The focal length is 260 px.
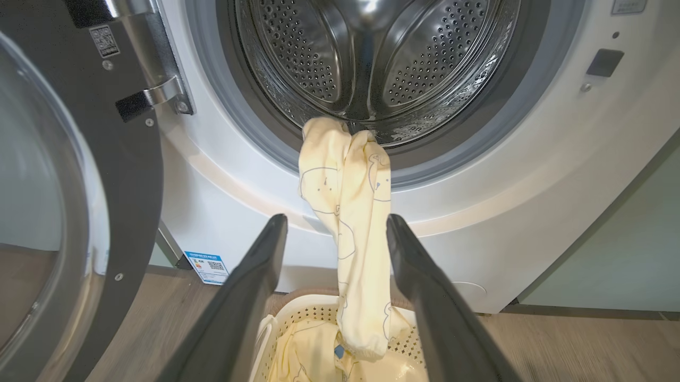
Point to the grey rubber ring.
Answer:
(471, 146)

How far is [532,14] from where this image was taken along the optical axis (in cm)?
20.4

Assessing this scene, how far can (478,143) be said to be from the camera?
0.270 m

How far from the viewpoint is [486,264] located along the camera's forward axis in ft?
1.267

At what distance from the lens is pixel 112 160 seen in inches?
8.26

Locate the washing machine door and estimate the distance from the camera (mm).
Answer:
(135,201), 241 mm

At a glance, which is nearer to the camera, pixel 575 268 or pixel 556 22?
pixel 556 22

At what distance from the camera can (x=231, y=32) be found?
252 mm

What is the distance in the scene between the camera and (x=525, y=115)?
0.249 m

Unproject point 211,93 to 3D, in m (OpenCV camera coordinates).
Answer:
(-0.132, -0.098, 0.269)

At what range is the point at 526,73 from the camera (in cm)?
22.0

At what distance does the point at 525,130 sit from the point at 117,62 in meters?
0.369

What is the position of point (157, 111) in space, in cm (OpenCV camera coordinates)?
(-18.8, -7.9, 26.6)

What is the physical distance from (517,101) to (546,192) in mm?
117

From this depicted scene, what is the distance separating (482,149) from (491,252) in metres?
0.173

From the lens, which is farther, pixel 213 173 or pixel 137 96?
pixel 213 173

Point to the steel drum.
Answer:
(319, 53)

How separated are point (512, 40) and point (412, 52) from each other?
0.327 m

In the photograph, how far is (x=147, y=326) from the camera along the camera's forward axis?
511 mm
